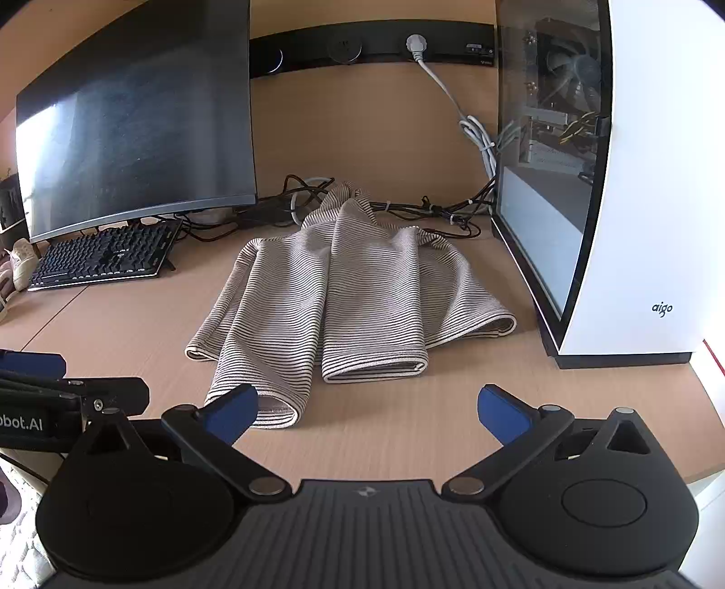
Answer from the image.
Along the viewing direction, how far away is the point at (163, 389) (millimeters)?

285 millimeters

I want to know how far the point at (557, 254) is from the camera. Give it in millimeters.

297 millimeters

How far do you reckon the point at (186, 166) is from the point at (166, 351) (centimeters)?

29.2 centimeters

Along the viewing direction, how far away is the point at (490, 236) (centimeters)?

53.4 centimeters

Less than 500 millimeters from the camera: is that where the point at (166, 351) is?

yep

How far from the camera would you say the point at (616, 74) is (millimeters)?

140 millimeters

